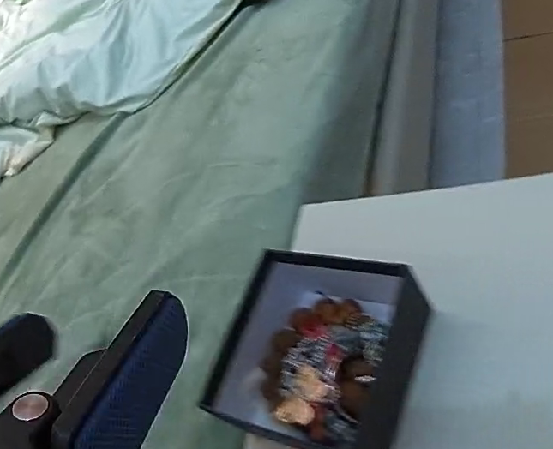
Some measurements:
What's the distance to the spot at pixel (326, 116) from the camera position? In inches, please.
About 21.2 in
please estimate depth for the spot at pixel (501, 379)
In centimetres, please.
About 28.6 cm
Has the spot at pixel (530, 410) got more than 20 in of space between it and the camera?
No
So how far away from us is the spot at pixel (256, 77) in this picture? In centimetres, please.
About 62.2 cm
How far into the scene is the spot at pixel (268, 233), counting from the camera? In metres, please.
About 0.460 m
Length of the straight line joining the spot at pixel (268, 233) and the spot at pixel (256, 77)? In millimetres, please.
About 245 mm
